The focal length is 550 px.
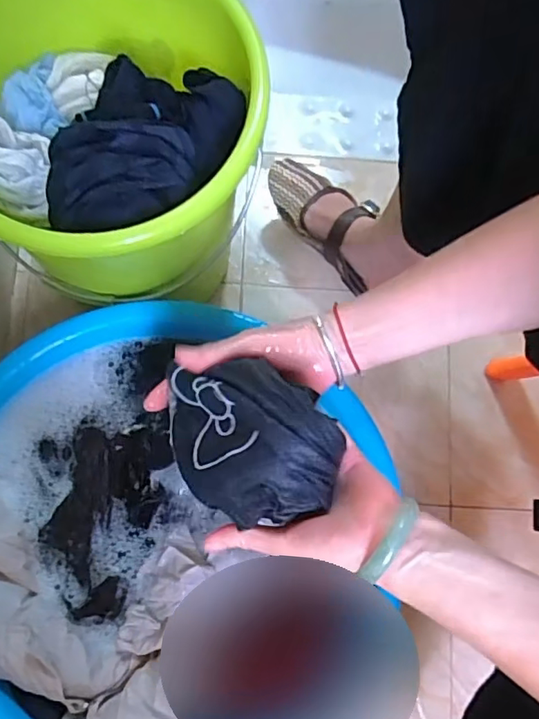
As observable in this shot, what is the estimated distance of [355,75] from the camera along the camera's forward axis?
3.589 ft

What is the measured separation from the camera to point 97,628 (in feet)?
1.761

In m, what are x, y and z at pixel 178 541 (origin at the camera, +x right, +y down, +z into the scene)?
(-0.098, 0.199, 0.567)

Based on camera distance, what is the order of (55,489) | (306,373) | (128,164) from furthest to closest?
1. (55,489)
2. (128,164)
3. (306,373)

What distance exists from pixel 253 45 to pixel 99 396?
370mm

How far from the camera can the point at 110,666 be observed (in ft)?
1.688

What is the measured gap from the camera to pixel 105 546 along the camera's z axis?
561mm

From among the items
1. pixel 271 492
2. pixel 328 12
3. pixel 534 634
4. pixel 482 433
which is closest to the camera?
pixel 534 634

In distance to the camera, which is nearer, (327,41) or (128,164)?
(128,164)

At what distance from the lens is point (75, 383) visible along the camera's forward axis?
1.996 feet

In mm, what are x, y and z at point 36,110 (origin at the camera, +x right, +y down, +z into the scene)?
(-239, -248, 599)

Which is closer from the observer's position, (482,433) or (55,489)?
(55,489)

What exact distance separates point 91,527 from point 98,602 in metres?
0.079

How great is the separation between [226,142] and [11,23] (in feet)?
0.828

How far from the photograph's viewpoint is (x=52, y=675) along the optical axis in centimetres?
48.7

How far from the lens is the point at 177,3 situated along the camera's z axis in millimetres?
593

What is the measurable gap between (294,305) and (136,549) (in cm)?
40.4

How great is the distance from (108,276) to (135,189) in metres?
0.127

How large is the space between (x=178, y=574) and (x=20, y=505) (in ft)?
0.616

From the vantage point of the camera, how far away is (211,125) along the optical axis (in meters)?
0.573

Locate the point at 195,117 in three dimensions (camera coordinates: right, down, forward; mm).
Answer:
(-73, -228, 573)

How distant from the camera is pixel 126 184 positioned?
1.660 ft

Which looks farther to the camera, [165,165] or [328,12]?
[328,12]
